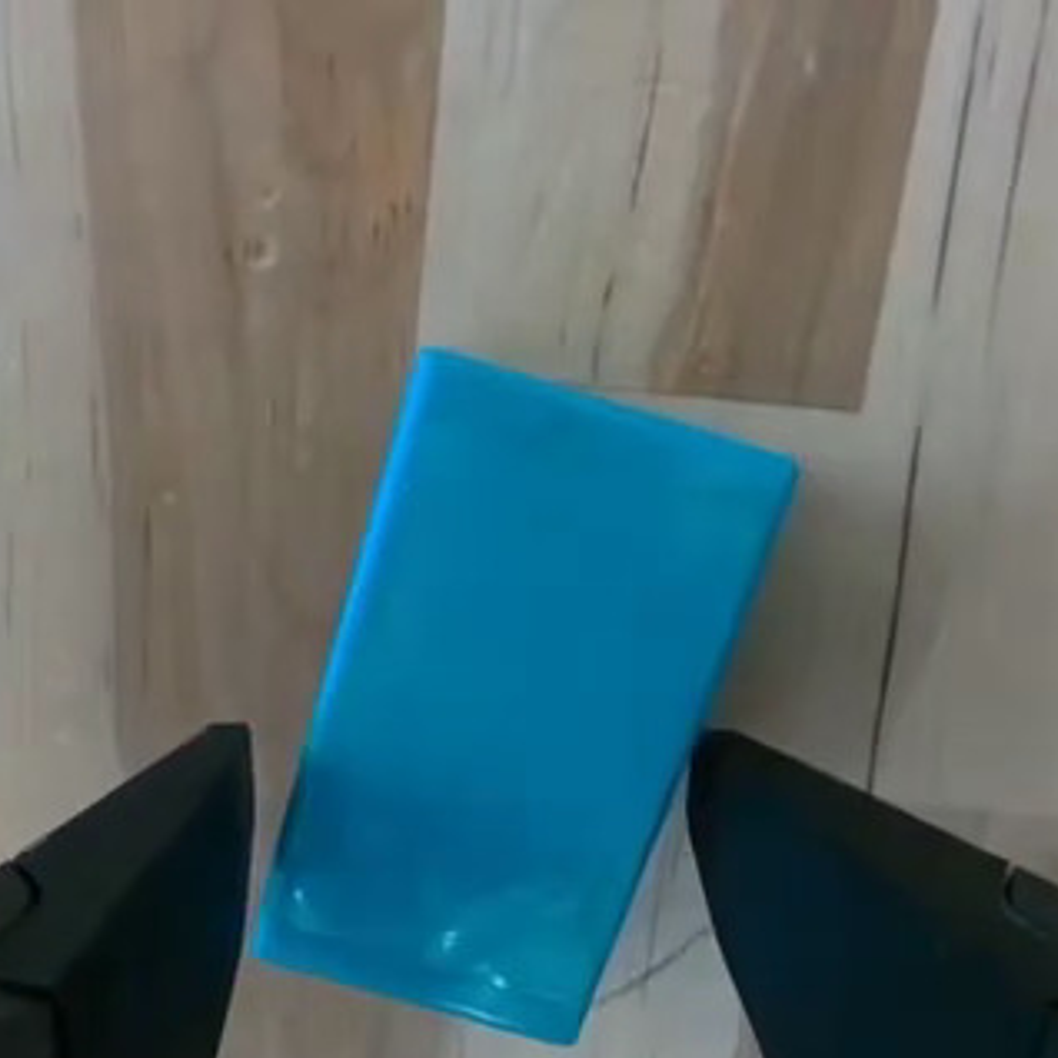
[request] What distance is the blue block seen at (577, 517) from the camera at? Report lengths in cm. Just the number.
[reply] 9
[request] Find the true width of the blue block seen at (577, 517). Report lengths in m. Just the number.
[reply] 0.03
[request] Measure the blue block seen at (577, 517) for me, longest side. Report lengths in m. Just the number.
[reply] 0.06
